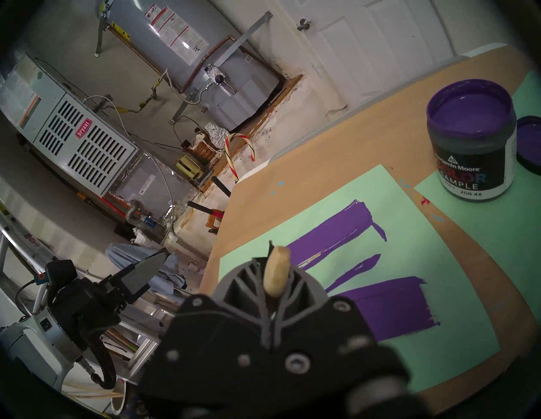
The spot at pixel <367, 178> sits 24 centimeters from the camera.
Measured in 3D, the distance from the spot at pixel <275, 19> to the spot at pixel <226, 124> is 79 centimeters.
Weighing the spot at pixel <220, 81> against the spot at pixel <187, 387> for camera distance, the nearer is the spot at pixel <187, 387>.
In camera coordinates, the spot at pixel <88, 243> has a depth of 106 centimeters.
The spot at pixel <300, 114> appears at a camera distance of 150 centimeters.
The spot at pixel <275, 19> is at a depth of 117 centimeters.
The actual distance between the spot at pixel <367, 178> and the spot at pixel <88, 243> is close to 147 centimeters.
